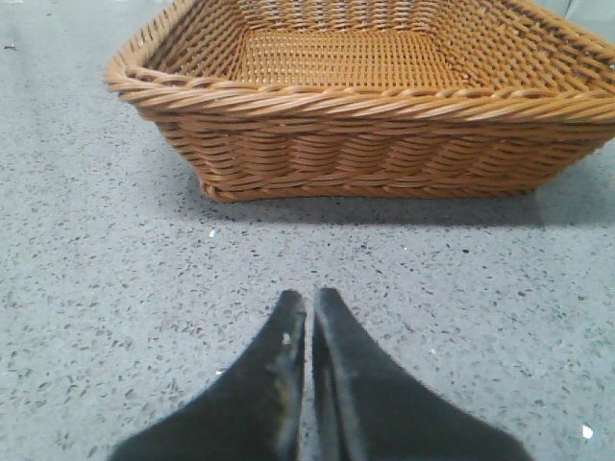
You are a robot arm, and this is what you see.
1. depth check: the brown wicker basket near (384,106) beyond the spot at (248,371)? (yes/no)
Yes.
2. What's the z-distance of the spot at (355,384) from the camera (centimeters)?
The depth is 7.0 centimeters.
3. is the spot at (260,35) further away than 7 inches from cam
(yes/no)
Yes.
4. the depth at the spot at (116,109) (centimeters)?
It's roughly 32.4 centimeters from the lens.
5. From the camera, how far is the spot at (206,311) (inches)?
It's roughly 7.0 inches from the lens.
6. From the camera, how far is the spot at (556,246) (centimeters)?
Estimated at 21.7 centimeters.
